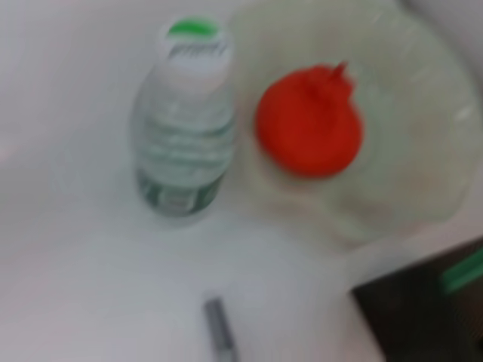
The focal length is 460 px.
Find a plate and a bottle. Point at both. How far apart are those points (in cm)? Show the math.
Plate: pixel (423, 151), depth ≈ 38.0 cm
Bottle: pixel (185, 128), depth ≈ 22.2 cm
Difference across the image ≈ 17.6 cm
Depth difference = 38.0 - 22.2 = 15.8 cm
Straight-line distance = √(difference across the image² + depth difference²) = √(17.6² + 15.8²) = 23.7 cm
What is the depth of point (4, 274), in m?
0.30
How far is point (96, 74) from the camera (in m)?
0.37
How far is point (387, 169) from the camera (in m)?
0.38
